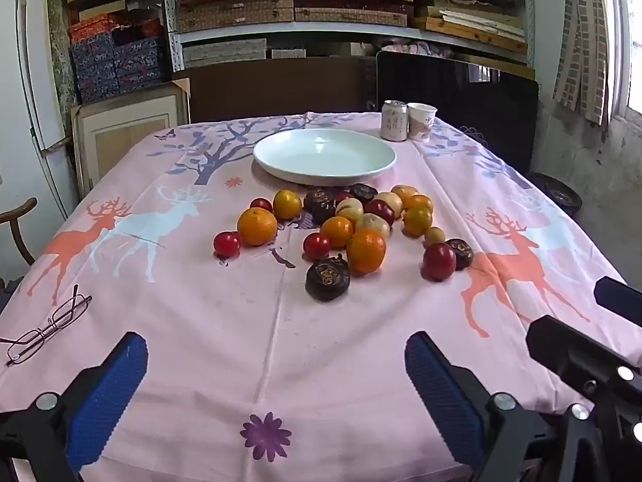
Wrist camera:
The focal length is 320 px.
If the photo were cut vertically halfway between the red tomato near (x=227, y=242) and the paper cup near (x=421, y=114), would the red tomato near (x=227, y=242) be on the right or left piece?
Left
Suppose the robot picks up the paper cup near (x=421, y=114), then the red tomato near (x=227, y=242). Which way does its hand move between the picks, left or right?
Left
To drag a selection box from the center of the large orange near (x=255, y=223) to the center of the paper cup near (x=421, y=114) in top-origin pixel coordinates, would the y displacement be positive or negative?
Negative
